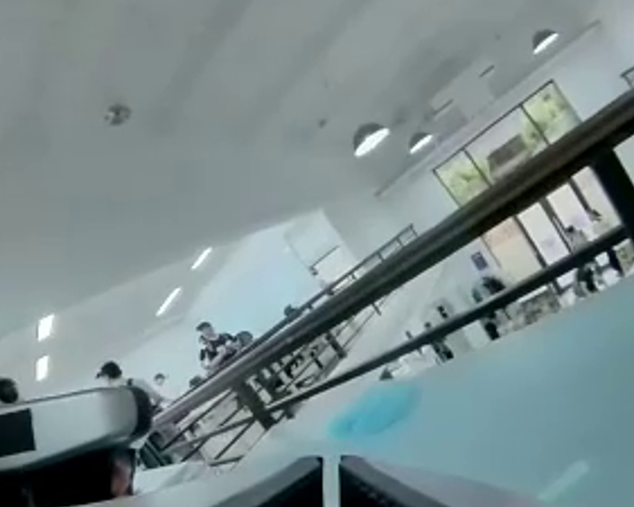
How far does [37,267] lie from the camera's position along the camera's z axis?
2436 millimetres

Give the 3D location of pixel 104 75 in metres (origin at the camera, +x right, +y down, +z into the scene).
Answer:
(-1.860, -1.609, 2.617)

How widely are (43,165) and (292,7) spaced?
297.5 centimetres

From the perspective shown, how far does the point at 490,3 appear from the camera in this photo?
4712 mm

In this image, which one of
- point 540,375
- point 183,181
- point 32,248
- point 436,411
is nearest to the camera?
point 540,375

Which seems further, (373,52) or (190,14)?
(373,52)

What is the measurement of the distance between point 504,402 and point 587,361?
0.146m

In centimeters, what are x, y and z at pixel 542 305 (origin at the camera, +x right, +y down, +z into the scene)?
(494.3, 105.0, 657.4)

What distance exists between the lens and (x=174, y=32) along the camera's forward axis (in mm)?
2768

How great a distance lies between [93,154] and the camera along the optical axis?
10.254ft

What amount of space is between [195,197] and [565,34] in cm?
697.6

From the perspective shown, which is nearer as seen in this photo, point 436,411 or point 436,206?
point 436,411

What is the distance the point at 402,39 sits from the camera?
15.688ft

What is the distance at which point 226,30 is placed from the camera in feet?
10.303

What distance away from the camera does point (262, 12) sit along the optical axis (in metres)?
3.200

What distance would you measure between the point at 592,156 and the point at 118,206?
369.1 centimetres

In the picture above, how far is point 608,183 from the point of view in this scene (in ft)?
1.896

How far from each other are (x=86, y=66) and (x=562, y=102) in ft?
25.870

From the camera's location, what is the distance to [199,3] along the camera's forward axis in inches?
104.51

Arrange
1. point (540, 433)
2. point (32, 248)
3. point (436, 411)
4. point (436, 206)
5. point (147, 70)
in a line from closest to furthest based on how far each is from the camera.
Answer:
point (540, 433) < point (436, 411) < point (32, 248) < point (147, 70) < point (436, 206)

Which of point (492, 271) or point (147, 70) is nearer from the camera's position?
point (147, 70)

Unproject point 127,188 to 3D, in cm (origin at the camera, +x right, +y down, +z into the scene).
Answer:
(-198.5, -71.7, 334.5)

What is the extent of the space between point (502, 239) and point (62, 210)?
807.6cm
